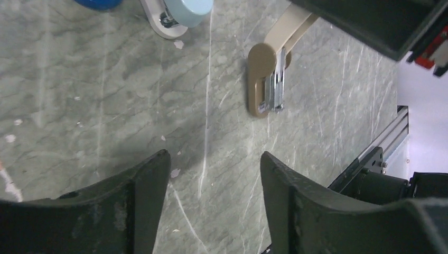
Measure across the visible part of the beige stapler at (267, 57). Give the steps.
Physical size ≈ 3.6 cm
Edge pixels: (249, 50), (288, 65)
Size in the image = √((288 − 249)² + (65 − 50)²) = 42 px
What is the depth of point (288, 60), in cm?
19.0
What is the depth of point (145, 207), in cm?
10.2
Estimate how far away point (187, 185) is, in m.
0.181
